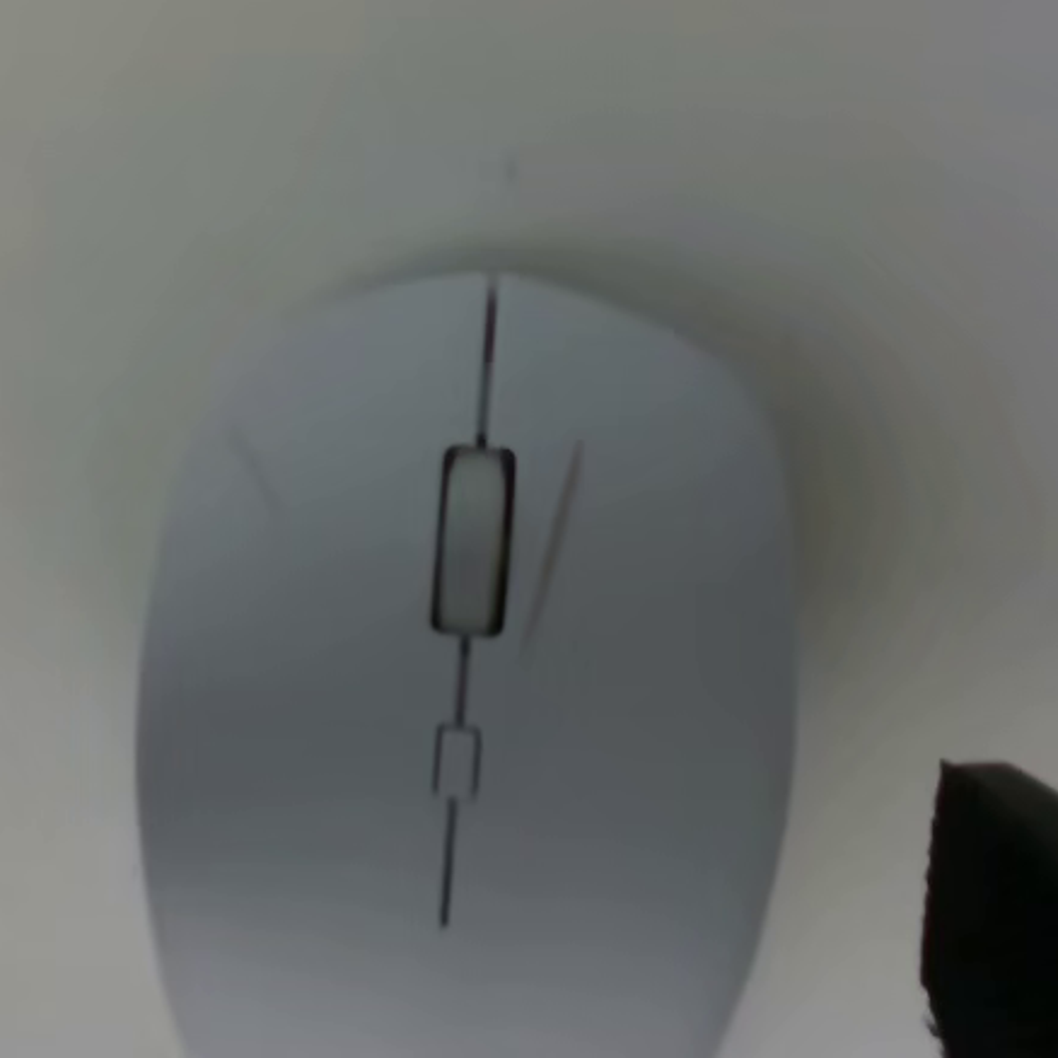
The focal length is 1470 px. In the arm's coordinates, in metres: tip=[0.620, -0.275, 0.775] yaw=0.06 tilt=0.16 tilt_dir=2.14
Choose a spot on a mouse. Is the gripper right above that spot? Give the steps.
Mouse: pixel (464, 672)
Where the gripper would land: (404, 784)
Error right in the image ≈ 0.006 m
Error up in the image ≈ 0.011 m
Image right, in the arm's axes = (cos(yaw), sin(yaw)) = (cos(0.06), sin(0.06)) = (0.998, 0.060)
Image up, in the arm's axes = (-sin(yaw), cos(yaw)) = (-0.060, 0.998)
Move = error right · image right + error up · image up = 0.006 · (0.998, 0.060) + 0.011 · (-0.060, 0.998) = (0.005, 0.011) m
Goal = tip + move = (0.620, -0.275) + (0.005, 0.011) = (0.625, -0.264) m
Distance to move = √(0.005² + 0.011²) = 0.012 m
Lined up (within 0.02 m)? 0.012 < 0.02, so yes
